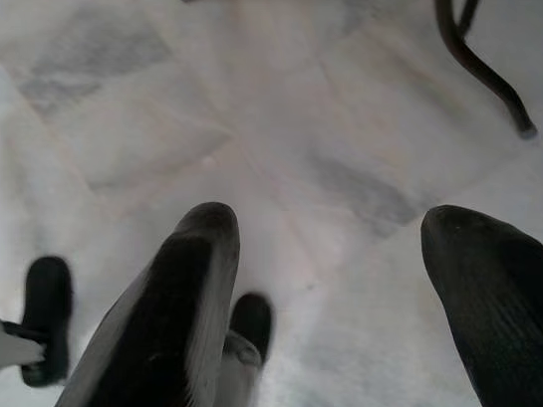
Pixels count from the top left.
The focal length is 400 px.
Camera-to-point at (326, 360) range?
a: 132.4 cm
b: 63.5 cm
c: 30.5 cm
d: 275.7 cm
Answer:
b
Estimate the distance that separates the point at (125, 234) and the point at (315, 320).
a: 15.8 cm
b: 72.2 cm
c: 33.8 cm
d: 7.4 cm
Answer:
c
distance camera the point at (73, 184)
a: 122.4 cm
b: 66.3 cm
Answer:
b
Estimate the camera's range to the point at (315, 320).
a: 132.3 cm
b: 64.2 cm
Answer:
b
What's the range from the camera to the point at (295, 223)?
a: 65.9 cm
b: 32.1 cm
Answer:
a
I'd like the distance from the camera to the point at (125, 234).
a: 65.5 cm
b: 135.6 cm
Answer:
a
